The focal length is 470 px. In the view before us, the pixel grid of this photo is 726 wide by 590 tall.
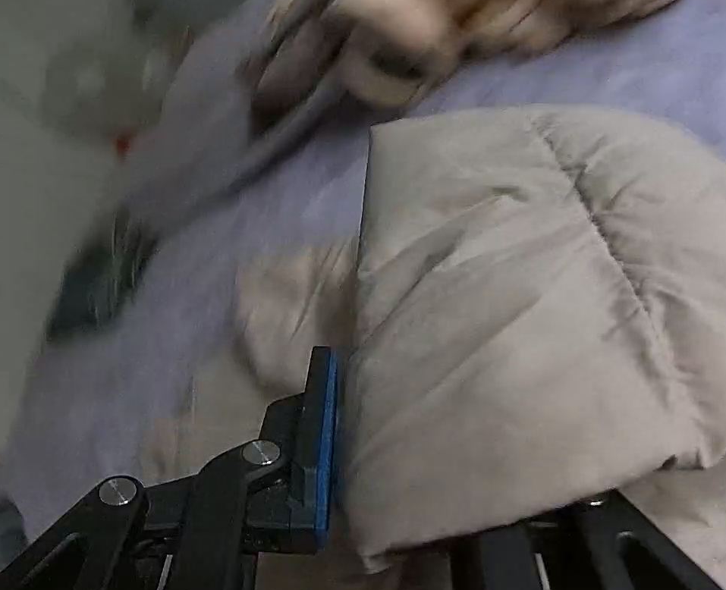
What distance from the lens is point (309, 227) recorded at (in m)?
0.48

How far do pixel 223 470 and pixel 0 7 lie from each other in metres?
2.31

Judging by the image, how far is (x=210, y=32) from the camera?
1357 millimetres

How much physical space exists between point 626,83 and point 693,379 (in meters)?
0.31

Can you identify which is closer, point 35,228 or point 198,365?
point 198,365

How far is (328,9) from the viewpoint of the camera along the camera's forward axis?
39.3 centimetres

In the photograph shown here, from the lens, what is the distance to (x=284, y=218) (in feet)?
1.72

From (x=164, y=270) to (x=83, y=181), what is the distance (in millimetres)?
1631

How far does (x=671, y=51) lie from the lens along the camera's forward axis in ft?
0.86

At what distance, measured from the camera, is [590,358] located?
0.247 feet

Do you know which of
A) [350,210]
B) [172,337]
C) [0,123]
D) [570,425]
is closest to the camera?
[570,425]

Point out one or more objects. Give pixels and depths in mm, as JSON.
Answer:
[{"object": "jacket sleeve", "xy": [551, 333], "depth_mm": 80}]

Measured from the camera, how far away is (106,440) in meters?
0.55

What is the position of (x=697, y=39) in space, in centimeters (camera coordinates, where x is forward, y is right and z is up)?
(24.5, 25.9, 18.3)

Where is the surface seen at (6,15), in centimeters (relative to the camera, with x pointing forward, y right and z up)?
(131.0, -158.5, 117.4)

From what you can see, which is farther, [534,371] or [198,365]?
[198,365]

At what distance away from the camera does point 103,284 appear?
74.3cm

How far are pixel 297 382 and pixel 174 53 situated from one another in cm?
162.1
